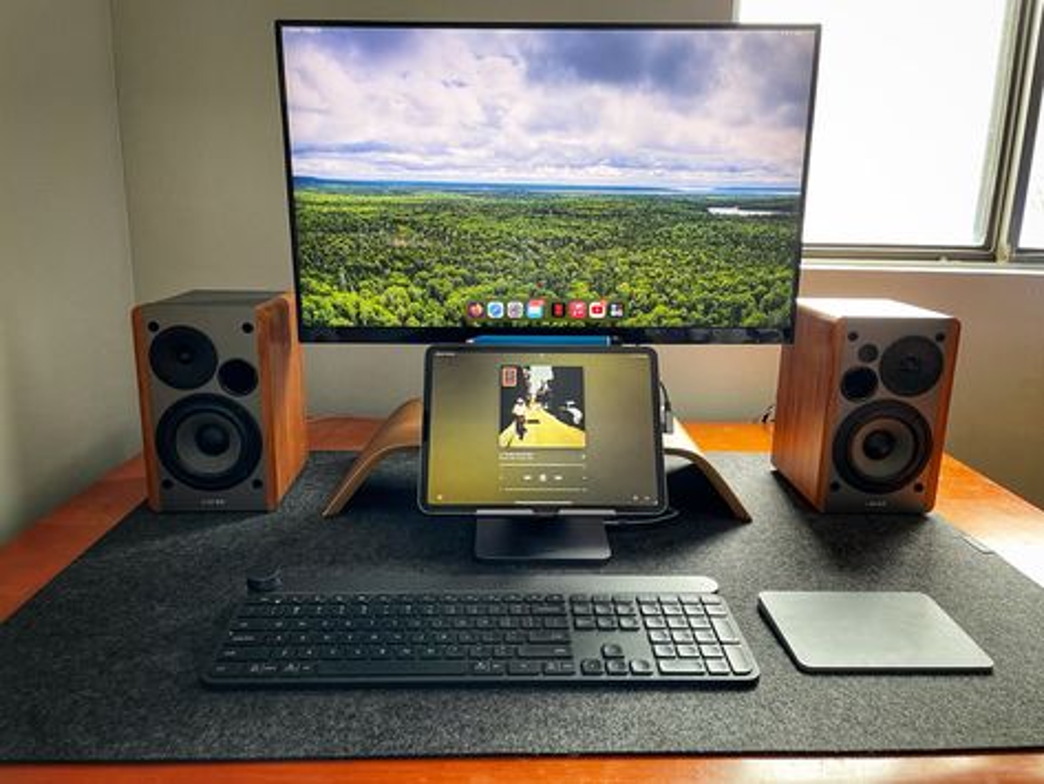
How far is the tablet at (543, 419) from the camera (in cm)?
95.9
